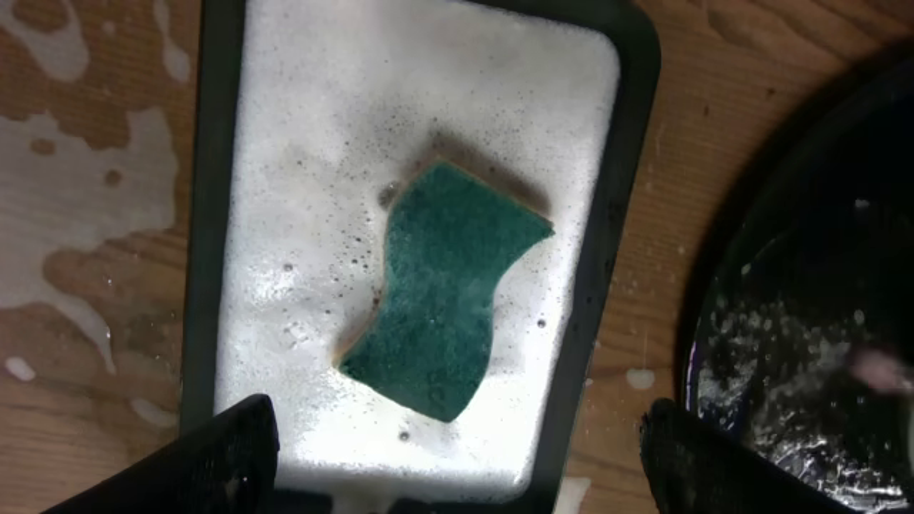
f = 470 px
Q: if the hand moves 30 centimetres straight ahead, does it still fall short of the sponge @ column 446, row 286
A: nope
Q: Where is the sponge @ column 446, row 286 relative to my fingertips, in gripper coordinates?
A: left: 0.6 centimetres; down: 3.9 centimetres; forward: 12.5 centimetres
